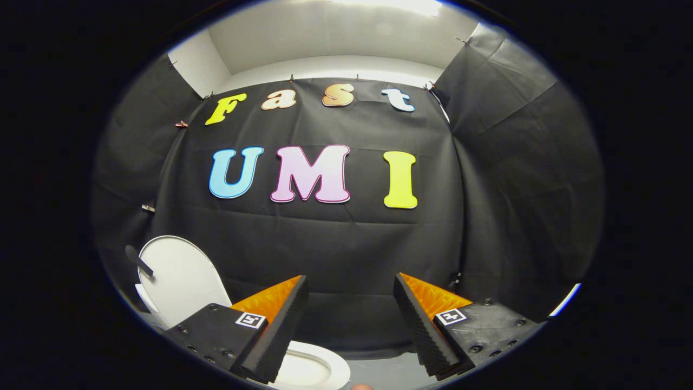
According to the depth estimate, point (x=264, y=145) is 80.0 cm from the camera.
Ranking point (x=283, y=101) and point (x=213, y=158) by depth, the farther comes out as point (x=283, y=101).
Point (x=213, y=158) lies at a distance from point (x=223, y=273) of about 72.8 cm.
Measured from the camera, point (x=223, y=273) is 64.0 cm away.
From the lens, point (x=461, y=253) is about 73.4 cm away.
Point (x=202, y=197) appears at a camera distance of 72.1 cm.
